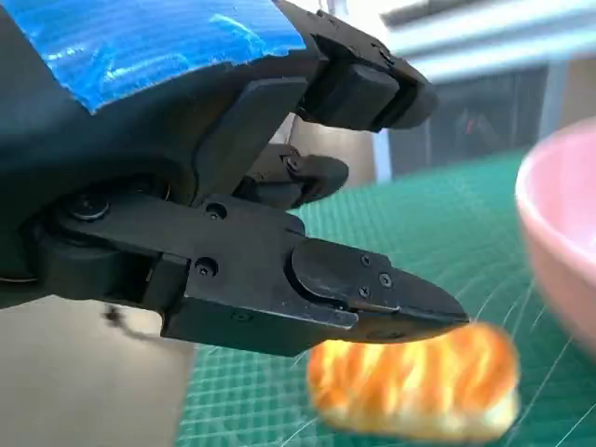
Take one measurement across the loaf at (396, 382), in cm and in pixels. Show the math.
Real span ~ 10.7 cm
Edge pixels: (307, 382), (519, 382)
Span in pixels = 519 - 307 = 212 px
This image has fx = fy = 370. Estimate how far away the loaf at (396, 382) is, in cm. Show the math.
Depth = focal length * real span / span in pixels = 370 * 10.7 / 212 = 18.7 cm
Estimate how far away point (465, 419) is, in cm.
17.5
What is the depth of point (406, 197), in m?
0.38
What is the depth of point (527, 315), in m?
0.24
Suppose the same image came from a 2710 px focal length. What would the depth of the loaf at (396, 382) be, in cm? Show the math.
Depth = focal length * real span / span in pixels = 2710 * 10.7 / 212 = 136.8 cm
